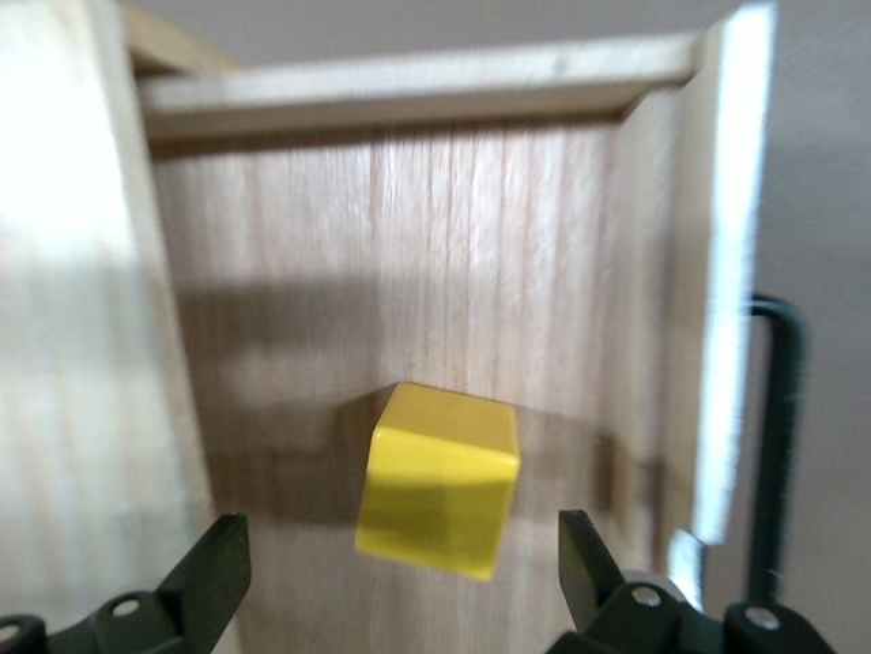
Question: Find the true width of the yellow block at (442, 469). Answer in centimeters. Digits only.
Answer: 4.4

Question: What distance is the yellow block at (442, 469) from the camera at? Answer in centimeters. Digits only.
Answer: 15.7

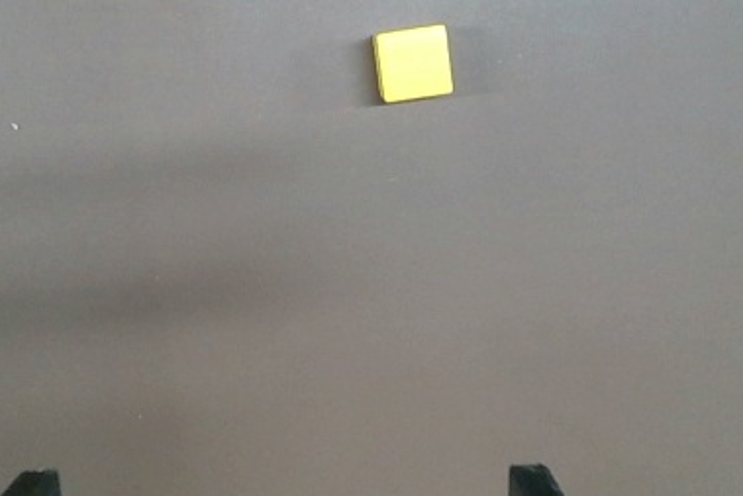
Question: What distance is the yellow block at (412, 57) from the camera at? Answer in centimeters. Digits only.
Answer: 53.9

